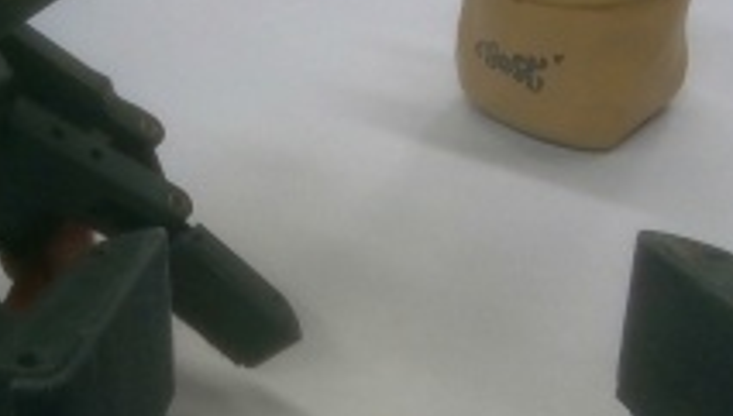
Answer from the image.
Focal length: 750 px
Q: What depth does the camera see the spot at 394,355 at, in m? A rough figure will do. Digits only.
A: 0.22
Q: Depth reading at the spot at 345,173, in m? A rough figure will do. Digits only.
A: 0.29
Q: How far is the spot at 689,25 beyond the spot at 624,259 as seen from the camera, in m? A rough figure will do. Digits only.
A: 0.11
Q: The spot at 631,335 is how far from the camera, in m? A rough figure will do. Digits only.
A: 0.10
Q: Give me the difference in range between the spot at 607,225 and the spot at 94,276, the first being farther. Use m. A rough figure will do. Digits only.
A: 0.17
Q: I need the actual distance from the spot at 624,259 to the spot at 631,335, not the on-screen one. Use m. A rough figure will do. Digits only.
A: 0.14
